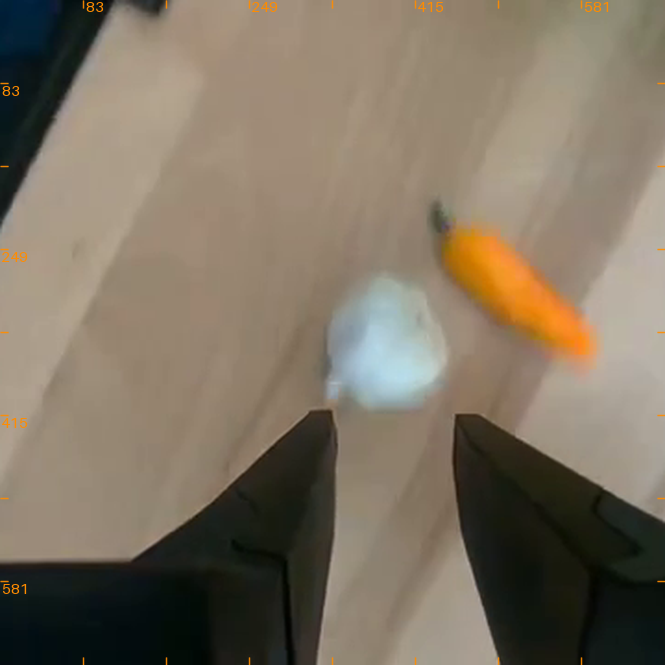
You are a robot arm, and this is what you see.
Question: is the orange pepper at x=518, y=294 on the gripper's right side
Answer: yes

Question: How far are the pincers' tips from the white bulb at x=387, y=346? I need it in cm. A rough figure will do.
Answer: 6

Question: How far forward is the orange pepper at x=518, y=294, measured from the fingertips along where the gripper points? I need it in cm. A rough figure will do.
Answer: 6

